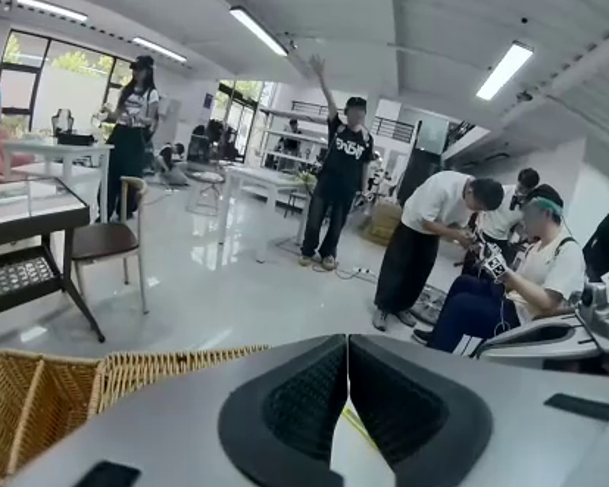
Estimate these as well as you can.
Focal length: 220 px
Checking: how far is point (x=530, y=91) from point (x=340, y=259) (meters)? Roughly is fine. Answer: 3.37 m
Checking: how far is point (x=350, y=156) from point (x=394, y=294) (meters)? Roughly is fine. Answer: 1.27 m
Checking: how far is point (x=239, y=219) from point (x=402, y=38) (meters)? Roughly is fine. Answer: 3.19 m
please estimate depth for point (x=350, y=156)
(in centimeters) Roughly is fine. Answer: 190 cm
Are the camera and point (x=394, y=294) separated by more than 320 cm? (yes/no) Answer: no
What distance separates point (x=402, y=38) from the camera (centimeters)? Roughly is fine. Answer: 192 cm
